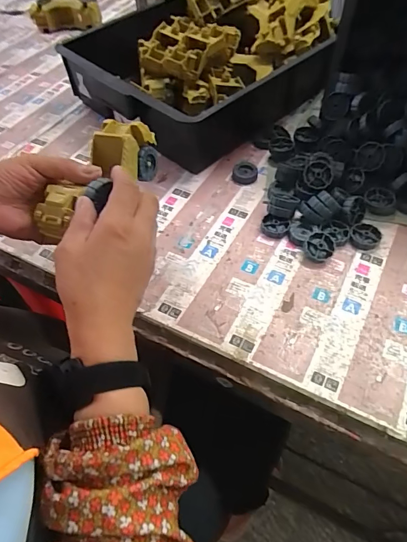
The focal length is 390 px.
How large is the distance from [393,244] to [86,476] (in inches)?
18.10

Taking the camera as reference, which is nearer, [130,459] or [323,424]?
[130,459]

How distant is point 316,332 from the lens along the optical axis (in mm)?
440

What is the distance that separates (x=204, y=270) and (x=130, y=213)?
19.3 cm

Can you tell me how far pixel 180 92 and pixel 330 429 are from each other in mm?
583

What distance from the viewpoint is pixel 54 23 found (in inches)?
39.20

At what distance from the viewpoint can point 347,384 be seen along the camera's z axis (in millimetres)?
400

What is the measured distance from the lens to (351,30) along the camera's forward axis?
665 mm

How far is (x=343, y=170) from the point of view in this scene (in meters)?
0.573

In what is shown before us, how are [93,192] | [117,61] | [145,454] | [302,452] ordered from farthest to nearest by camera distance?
[302,452], [117,61], [93,192], [145,454]

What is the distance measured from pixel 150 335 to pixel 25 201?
20.1 centimetres

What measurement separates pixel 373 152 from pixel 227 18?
45.7cm

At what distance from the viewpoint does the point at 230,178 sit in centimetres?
61.8

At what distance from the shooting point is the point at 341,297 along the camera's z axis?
0.470m

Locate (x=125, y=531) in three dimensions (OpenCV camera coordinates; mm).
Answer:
(-49, 163, 235)

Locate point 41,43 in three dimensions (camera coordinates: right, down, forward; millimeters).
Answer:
(-394, -554, 970)

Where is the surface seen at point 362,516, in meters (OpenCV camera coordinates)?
(0.382, 0.592, 0.910)

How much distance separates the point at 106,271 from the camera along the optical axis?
0.990ft

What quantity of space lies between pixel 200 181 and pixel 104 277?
1.164ft

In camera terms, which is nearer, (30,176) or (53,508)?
(53,508)

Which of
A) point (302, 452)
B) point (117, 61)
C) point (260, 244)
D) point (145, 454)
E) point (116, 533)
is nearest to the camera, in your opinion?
point (116, 533)

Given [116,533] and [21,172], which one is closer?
[116,533]

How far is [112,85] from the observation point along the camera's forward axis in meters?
0.595
